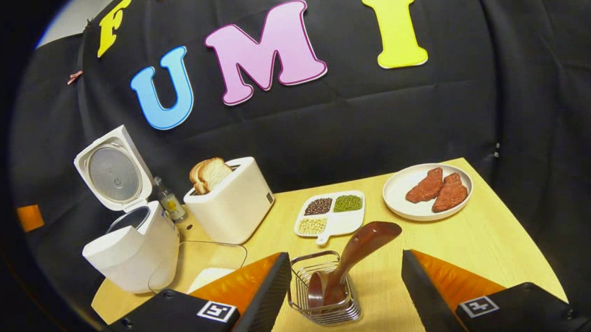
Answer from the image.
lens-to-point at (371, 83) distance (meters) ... 0.579
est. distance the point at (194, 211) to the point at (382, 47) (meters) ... 0.695
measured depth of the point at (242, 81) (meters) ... 0.651
